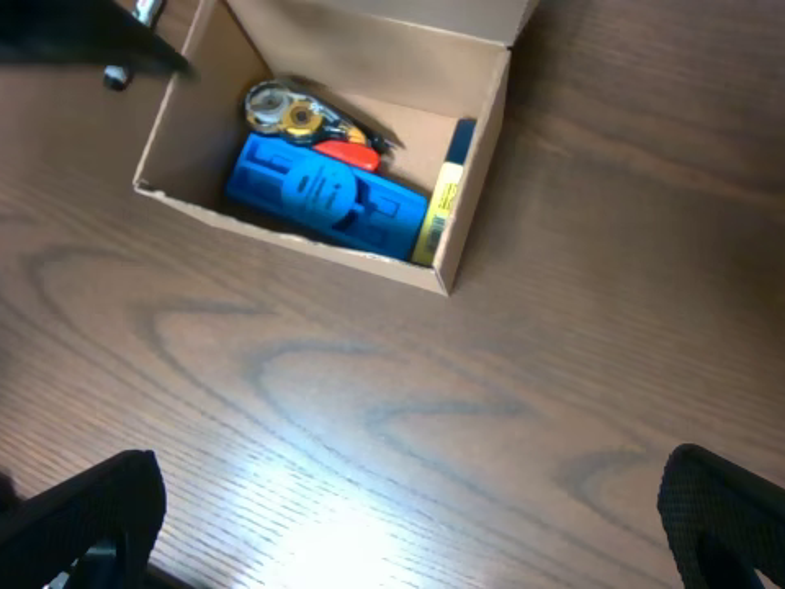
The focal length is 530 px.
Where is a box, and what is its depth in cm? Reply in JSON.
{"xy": [408, 58], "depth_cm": 33.7}
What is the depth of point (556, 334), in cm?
36.6
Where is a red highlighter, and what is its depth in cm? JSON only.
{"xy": [347, 152], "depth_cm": 37.8}
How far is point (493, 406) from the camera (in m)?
0.364
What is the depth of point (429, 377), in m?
0.373
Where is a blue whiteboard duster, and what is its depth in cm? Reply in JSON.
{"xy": [288, 180], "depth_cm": 37.6}
